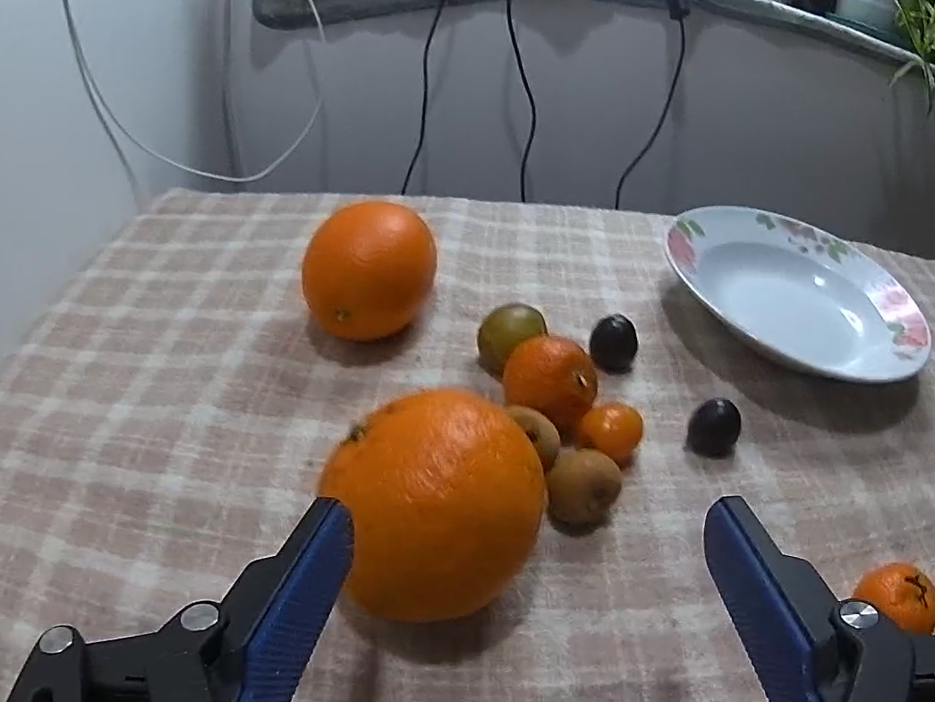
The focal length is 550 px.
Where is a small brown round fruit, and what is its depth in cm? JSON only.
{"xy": [582, 483], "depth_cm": 18.9}
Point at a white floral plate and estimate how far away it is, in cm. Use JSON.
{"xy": [791, 289], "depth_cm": 33.9}
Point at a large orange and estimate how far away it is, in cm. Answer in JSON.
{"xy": [438, 479], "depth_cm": 13.9}
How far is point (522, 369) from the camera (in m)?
0.220
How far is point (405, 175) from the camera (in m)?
0.573
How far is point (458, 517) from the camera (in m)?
0.136
